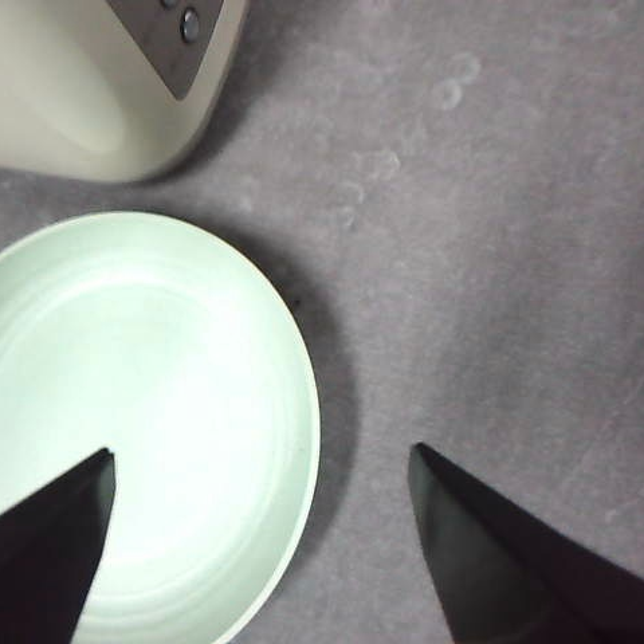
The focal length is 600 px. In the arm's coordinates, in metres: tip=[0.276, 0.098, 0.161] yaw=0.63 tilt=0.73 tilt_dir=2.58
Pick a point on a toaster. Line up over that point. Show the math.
Toaster: pixel (97, 90)
Where the gripper would land: (365, 487)
Gap right in the picture ≈ -0.080 m
Gap up in the picture ≈ 0.140 m
Picture right, in the arm's axes = (cos(yaw), sin(yaw)) = (cos(0.63), sin(0.63)) = (0.808, 0.589)
Picture up, in the arm's axes = (-sin(yaw), cos(yaw)) = (-0.589, 0.808)
Move = gap right × picture right + gap up × picture up = -0.080 × (0.808, 0.589) + 0.140 × (-0.589, 0.808) = (-0.147, 0.066) m
Goal = tip + move = (0.276, 0.098) + (-0.147, 0.066) = (0.129, 0.164) m
Length of the move = √((-0.147)² + 0.066²) = 0.161 m
Lined up already (within 0.02 m)? 0.161 ≥ 0.02, so no
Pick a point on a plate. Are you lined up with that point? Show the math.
Plate: pixel (124, 332)
Where the gripper would land: (365, 487)
Gap right in the picture ≈ -0.111 m
Gap up in the picture ≈ 0.071 m
Picture right, in the arm's axes = (cos(yaw), sin(yaw)) = (cos(0.63), sin(0.63)) = (0.808, 0.589)
Picture up, in the arm's axes = (-sin(yaw), cos(yaw)) = (-0.589, 0.808)
Move = gap right × picture right + gap up × picture up = -0.111 × (0.808, 0.589) + 0.071 × (-0.589, 0.808) = (-0.132, -0.008) m
Goal = tip + move = (0.276, 0.098) + (-0.132, -0.008) = (0.144, 0.090) m
Length of the move = √((-0.132)² + (-0.008)²) = 0.132 m
Lined up (within 0.02 m)? 0.132 ≥ 0.02, so no
